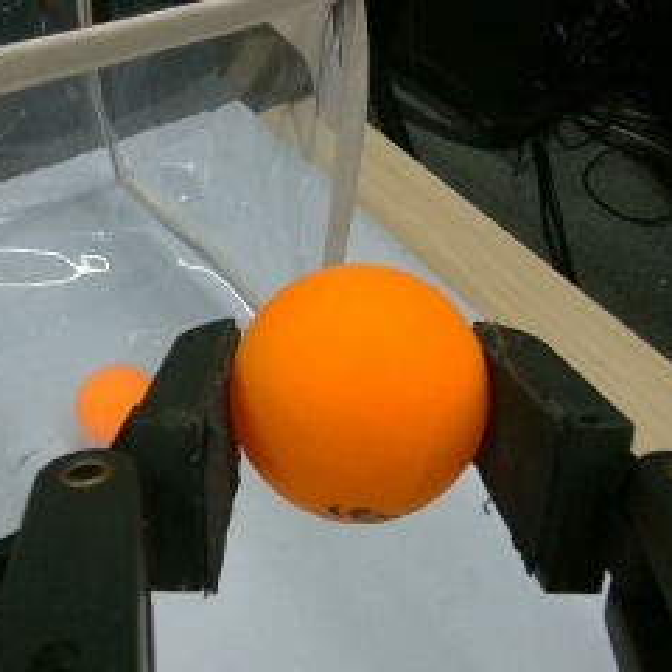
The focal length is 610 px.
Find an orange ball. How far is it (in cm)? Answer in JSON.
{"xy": [113, 390], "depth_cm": 28.6}
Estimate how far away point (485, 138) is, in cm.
154.6
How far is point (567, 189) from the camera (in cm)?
150.1
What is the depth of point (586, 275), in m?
1.33
